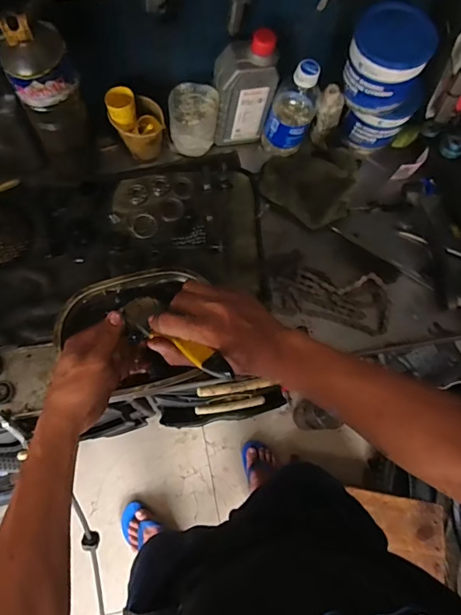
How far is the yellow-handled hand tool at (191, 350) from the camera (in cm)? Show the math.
Edges: (120, 309), (233, 373)
Physical size across the view: about 13.7 cm
Apparent size = sqrt((233 - 120)^2 + (373 - 309)^2) = 130 px
Focal length: about 440 px
Depth = focal length * physical size / apparent size = 440 * 13.7 / 130 = 46.4 cm
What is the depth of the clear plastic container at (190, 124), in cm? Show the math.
Edges: (193, 82), (193, 157)
Physical size across the view: about 11.3 cm
Apparent size = 157 - 82 = 75 px
Depth = focal length * physical size / apparent size = 440 * 11.3 / 75 = 66.3 cm
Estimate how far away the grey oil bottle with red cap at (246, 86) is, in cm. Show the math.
Edges: (253, 32), (256, 140)
Physical size across the view: about 15.6 cm
Apparent size = sqrt((256 - 253)^2 + (140 - 32)^2) = 108 px
Depth = focal length * physical size / apparent size = 440 * 15.6 / 108 = 63.6 cm
